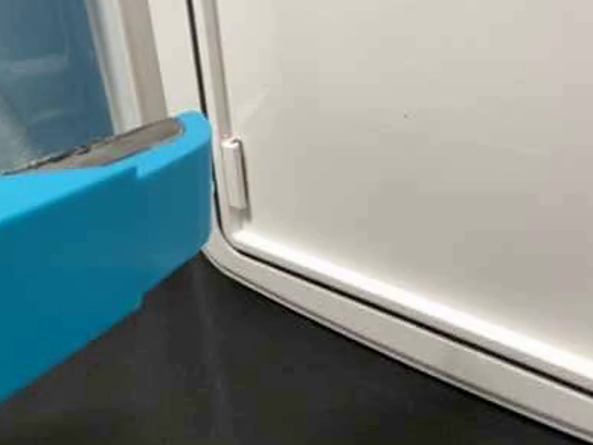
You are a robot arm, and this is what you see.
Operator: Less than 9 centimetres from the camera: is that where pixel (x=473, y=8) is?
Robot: no
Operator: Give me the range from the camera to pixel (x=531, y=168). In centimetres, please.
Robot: 21.9 centimetres
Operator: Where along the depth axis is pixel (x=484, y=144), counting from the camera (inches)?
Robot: 8.9 inches
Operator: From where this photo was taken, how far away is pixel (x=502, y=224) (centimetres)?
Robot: 23.5 centimetres
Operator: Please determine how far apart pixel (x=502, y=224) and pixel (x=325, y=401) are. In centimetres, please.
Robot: 10.2 centimetres
